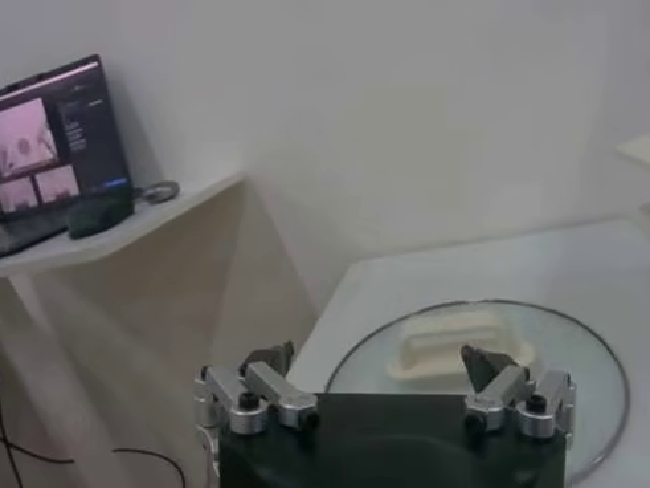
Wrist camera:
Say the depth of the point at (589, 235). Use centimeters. roughly 59.7 cm
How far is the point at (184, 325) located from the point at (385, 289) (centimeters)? roughly 54.5 cm
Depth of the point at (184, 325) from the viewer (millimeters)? roughly 996 mm
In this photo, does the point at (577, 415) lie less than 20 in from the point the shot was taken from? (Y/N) Y
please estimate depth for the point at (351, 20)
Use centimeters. roughly 65.7 cm
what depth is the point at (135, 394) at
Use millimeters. roughly 1141 mm
